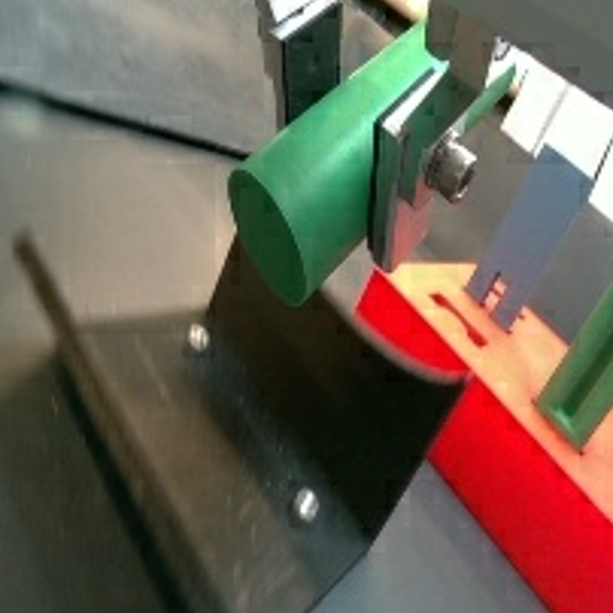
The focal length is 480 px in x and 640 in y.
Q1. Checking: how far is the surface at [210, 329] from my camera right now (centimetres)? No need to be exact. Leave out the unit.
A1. 24

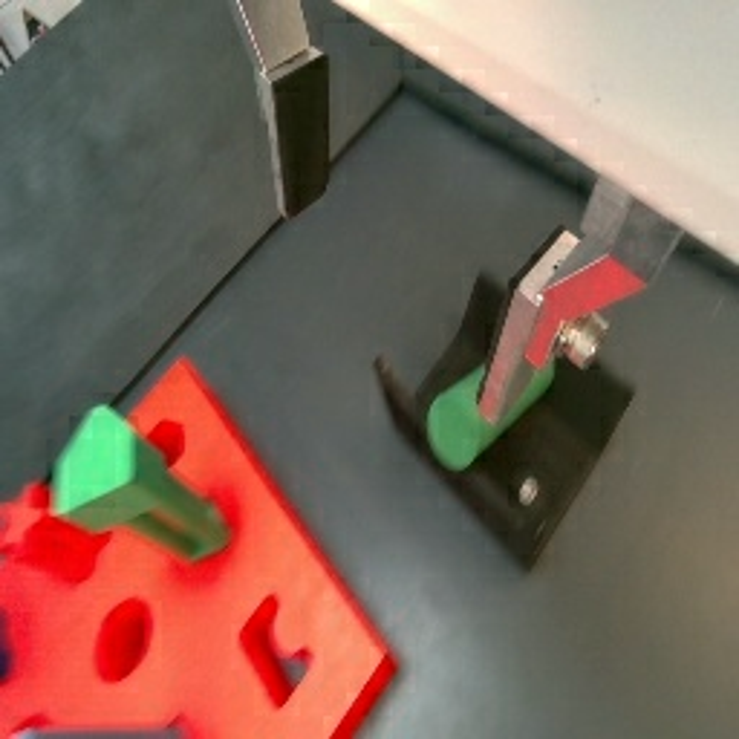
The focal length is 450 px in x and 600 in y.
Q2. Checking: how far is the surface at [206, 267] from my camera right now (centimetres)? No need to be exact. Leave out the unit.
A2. 43

